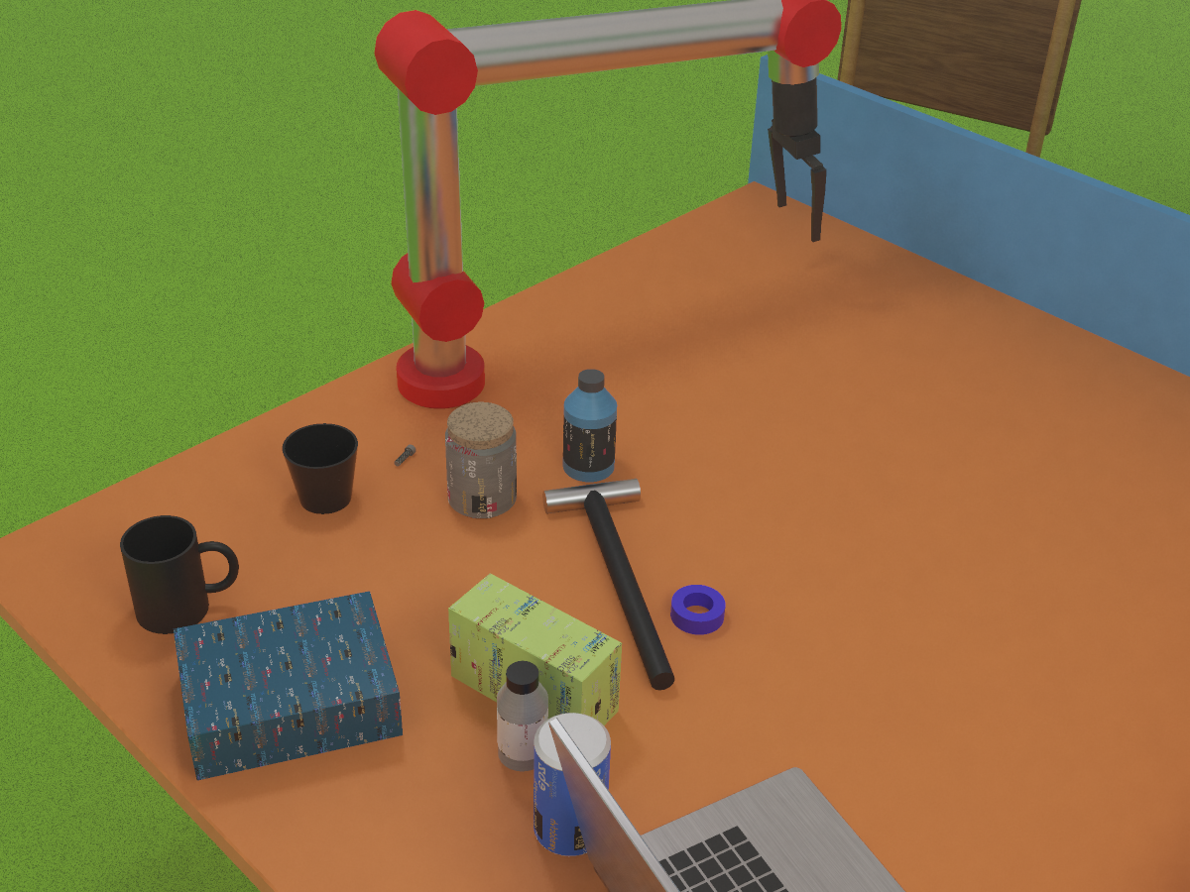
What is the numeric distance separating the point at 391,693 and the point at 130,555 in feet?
1.104

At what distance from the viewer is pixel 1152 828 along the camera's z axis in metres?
1.346

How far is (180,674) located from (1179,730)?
3.188 feet

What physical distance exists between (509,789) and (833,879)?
30.6 cm

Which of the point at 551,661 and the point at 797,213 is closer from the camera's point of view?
the point at 551,661

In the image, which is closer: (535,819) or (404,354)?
(535,819)

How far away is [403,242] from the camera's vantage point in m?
3.450

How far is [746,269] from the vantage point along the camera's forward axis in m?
2.138

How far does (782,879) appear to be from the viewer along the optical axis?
1.275m

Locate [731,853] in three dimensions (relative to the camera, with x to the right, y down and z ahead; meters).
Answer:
(0.121, 0.361, 1.294)

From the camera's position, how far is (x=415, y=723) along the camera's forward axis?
142.3 cm

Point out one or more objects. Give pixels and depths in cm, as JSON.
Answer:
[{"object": "box", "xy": [537, 638], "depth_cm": 138.5}, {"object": "hammer", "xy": [618, 564], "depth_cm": 157.8}]

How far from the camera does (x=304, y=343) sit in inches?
121.84

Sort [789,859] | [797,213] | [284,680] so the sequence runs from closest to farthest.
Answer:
[789,859]
[284,680]
[797,213]

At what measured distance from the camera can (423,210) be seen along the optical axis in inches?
66.67

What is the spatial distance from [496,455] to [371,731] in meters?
0.359

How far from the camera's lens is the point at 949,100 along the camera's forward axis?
278.2 cm

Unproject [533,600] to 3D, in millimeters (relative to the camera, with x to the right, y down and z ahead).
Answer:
(-60, 150, 1427)
